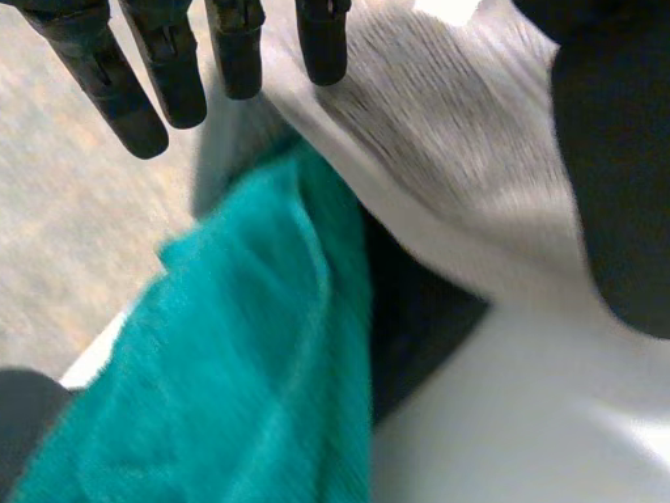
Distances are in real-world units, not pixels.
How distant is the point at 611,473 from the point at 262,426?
104 millimetres

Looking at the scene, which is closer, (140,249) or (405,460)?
(405,460)

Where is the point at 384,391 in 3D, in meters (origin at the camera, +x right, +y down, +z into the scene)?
(0.019, 0.053, 0.192)

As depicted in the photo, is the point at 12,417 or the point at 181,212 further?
the point at 181,212

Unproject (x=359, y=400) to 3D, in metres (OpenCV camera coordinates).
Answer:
(0.008, 0.049, 0.167)

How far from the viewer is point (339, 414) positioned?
16.2cm

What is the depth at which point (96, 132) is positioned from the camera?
48.7 centimetres

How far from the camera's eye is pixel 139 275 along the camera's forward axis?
1.780 ft

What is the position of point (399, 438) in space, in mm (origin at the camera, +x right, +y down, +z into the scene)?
(24, 68, 185)

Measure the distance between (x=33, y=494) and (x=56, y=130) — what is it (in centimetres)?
35.4

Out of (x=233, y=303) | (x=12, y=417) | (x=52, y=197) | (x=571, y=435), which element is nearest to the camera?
(x=571, y=435)

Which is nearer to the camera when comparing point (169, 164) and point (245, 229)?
point (245, 229)

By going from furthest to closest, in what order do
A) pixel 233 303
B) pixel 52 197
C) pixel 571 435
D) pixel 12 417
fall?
pixel 52 197, pixel 12 417, pixel 233 303, pixel 571 435

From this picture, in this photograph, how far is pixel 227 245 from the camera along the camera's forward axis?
0.22m

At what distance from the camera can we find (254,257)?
0.21m

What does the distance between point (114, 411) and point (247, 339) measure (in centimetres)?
11.4

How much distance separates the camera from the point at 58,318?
51.9 centimetres

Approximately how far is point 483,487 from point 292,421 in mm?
67

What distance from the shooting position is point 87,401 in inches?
11.04

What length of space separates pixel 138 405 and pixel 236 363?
91mm

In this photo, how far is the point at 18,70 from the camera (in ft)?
1.47

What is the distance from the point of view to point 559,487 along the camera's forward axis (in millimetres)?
146

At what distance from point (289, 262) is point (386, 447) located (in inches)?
3.07
